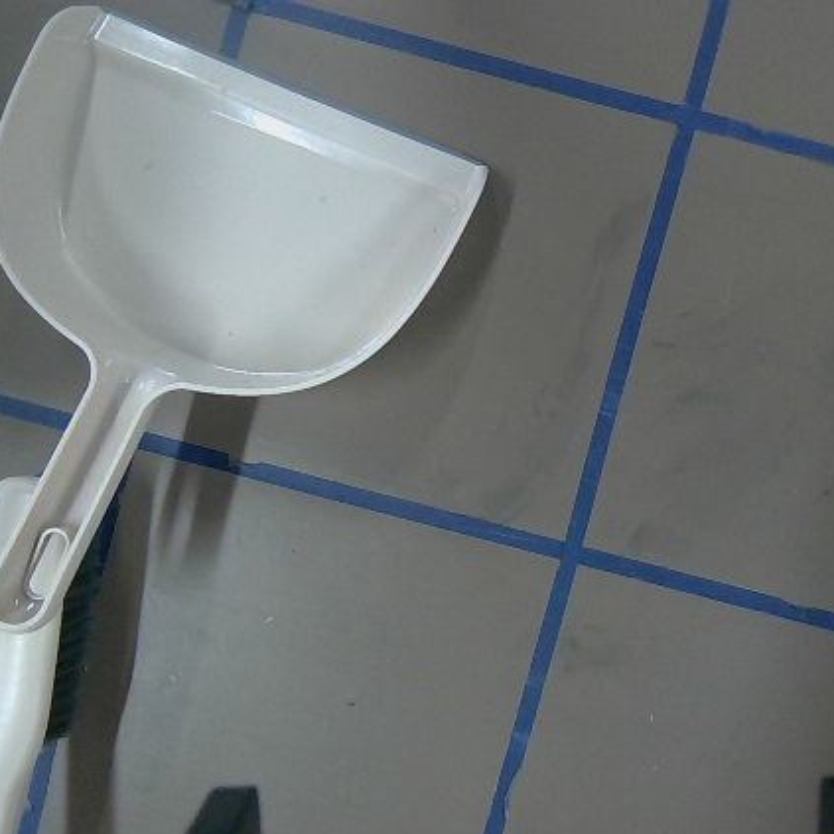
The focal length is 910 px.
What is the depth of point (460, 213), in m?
0.47
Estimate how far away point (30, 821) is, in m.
0.49
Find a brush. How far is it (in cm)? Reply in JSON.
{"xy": [28, 675], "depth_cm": 43.7}
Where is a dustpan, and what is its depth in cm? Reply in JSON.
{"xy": [225, 235], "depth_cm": 47.9}
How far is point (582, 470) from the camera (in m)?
0.49
